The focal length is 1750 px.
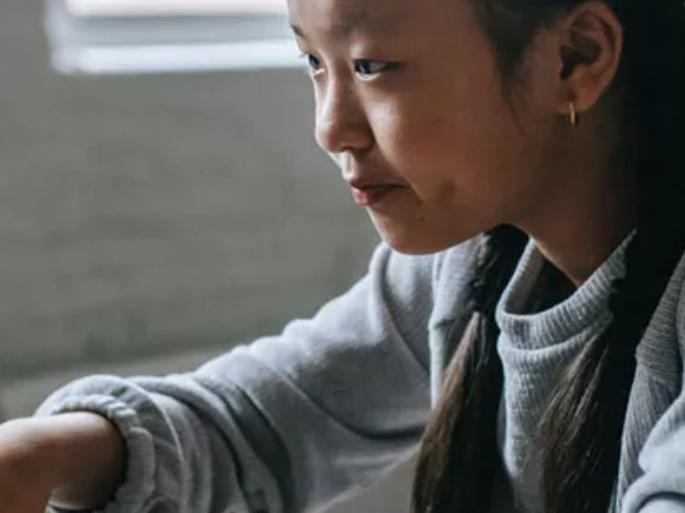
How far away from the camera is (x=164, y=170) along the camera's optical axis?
108 inches

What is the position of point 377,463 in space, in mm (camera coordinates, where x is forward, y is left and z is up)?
(1207, -24, -142)

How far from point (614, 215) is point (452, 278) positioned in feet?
0.55

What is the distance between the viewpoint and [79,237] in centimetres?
266

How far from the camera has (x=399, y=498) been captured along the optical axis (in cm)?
303

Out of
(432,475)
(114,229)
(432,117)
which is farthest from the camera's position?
(114,229)

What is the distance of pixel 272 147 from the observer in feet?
9.51

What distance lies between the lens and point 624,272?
0.96m

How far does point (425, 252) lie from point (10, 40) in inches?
66.7

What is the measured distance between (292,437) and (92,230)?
1544mm

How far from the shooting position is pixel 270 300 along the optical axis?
2959 millimetres

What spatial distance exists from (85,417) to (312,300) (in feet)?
6.38

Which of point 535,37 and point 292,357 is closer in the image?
point 535,37

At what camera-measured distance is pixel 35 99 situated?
2.56 meters

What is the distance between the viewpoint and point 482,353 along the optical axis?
1062 mm

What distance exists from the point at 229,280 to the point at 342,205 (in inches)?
10.4

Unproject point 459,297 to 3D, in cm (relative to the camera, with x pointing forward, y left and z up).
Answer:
(111, -7, -3)

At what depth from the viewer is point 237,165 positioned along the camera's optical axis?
285cm

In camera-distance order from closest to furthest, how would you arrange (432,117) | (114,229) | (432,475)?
(432,117)
(432,475)
(114,229)

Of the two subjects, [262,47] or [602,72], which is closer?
[602,72]

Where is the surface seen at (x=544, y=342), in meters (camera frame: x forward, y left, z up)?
(1.00, -0.11, -0.05)

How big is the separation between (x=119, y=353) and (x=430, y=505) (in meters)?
1.73

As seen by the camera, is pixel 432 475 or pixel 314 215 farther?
pixel 314 215
